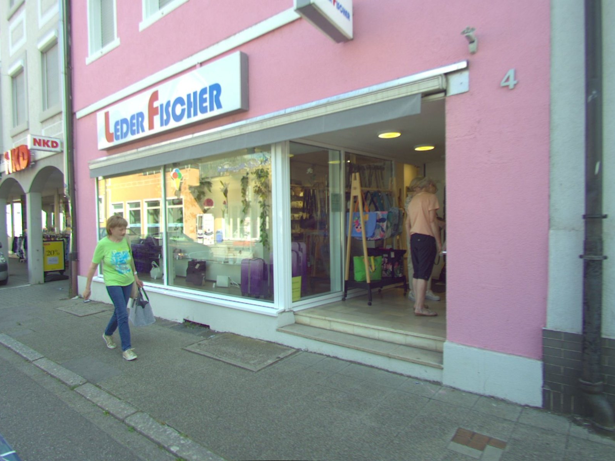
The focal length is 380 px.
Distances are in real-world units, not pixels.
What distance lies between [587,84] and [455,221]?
4.24ft

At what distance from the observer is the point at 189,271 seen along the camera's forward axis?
6.96 m

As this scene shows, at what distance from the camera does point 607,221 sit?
8.86ft

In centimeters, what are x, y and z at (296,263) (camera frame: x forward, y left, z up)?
(482, 14, -41)

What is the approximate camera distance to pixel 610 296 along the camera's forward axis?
8.89ft

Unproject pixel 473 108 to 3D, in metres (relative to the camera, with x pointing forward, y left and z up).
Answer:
(3.29, -1.38, 0.98)

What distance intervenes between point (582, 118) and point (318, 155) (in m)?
3.90

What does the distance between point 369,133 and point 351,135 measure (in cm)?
24

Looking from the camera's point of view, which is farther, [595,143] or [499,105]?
[499,105]

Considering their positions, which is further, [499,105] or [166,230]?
[166,230]

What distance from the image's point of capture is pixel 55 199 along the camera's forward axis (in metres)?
16.4

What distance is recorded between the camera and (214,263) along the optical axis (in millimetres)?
6785

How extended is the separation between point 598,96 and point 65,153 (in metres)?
9.01

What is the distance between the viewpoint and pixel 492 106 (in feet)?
10.6

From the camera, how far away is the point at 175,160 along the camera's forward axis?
567cm

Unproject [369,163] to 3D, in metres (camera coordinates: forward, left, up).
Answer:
(7.39, -1.16, 1.23)

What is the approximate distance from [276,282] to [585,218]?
4288 mm

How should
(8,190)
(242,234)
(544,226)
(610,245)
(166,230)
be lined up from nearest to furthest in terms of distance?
(610,245), (544,226), (242,234), (166,230), (8,190)

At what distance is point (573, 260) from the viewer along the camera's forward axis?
288cm

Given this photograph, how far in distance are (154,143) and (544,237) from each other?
5489 mm

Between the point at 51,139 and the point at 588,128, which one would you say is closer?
the point at 588,128

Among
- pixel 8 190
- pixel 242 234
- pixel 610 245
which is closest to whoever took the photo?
pixel 610 245

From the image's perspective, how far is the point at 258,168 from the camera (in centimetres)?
603
